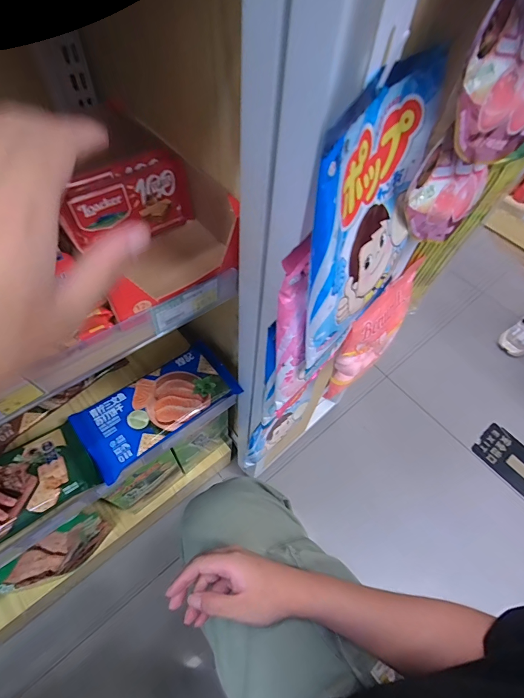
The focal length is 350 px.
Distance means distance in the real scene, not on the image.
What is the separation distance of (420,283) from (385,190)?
260mm

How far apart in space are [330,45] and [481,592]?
1.308 m

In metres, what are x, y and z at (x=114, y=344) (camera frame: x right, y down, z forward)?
(-0.129, -0.004, 0.311)

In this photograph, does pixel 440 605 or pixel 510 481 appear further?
pixel 510 481

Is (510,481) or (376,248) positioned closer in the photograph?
(376,248)

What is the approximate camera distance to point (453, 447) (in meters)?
1.023

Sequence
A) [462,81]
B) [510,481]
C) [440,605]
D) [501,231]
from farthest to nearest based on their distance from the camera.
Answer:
[501,231] > [510,481] > [440,605] > [462,81]

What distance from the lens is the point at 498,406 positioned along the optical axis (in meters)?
1.258

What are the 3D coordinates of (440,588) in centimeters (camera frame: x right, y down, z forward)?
(51.5, 69.3, 102.4)

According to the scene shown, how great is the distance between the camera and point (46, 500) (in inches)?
16.80

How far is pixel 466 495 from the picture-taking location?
1.019m

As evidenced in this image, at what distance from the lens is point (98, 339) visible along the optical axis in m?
0.293

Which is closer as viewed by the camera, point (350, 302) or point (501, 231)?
point (350, 302)

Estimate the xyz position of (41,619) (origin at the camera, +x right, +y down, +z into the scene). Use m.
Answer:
(-0.503, 0.617, 0.808)

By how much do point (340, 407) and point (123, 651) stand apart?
783mm

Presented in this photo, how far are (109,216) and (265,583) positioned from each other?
431mm

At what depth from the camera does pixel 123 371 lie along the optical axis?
575 mm

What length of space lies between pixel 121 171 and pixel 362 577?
1195 millimetres

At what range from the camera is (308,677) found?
1.423 feet

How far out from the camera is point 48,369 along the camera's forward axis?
28.1 cm

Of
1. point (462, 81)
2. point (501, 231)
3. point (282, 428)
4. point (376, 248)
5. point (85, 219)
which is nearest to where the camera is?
point (462, 81)

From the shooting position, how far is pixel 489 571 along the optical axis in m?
0.993

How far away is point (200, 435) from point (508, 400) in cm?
113.0
